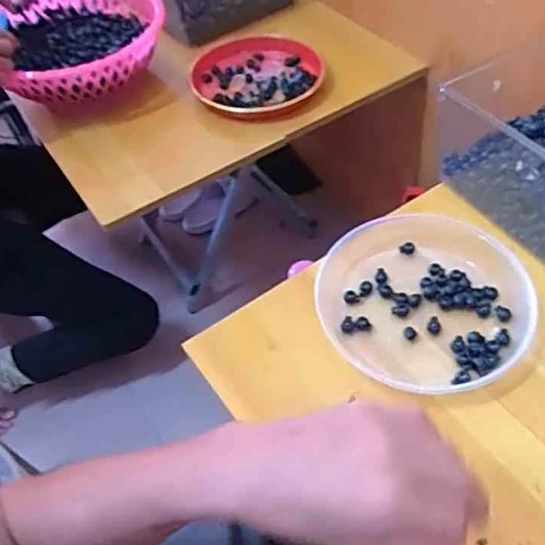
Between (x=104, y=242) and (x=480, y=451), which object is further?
(x=104, y=242)

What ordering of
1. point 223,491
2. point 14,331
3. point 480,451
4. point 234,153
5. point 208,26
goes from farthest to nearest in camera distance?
point 14,331, point 208,26, point 234,153, point 480,451, point 223,491

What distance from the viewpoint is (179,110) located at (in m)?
0.873

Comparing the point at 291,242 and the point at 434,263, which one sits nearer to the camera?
the point at 434,263

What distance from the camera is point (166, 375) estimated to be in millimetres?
1165

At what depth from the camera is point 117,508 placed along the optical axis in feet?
1.194

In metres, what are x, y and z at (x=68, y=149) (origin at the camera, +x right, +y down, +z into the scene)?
(-0.316, -0.191, 0.874)

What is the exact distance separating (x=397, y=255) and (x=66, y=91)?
1.852ft

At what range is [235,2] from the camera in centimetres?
105.1

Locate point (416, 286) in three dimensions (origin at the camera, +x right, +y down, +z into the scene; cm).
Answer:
(16.5, 1.6, 61.2)

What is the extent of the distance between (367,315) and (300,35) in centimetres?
68.1

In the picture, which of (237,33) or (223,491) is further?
(237,33)

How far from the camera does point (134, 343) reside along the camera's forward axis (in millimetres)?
1090

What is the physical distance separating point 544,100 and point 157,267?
91.4 cm

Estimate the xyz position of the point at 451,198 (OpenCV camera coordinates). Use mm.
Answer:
(238, -99, 710)

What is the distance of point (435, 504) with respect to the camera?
27.6 centimetres

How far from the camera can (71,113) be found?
0.924 meters

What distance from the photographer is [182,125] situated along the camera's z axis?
868 mm

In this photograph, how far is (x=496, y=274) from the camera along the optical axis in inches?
23.44

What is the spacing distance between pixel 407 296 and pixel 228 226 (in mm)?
809

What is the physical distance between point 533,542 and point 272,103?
0.709 metres

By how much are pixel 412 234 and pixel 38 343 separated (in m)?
0.751

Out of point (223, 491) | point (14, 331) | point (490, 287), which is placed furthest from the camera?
point (14, 331)
